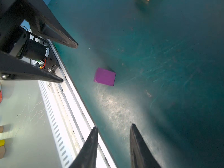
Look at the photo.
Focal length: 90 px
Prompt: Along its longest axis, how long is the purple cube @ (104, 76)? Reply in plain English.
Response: Estimated 4.4 cm.

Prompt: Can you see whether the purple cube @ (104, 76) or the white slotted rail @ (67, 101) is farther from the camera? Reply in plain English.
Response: The white slotted rail is further away.

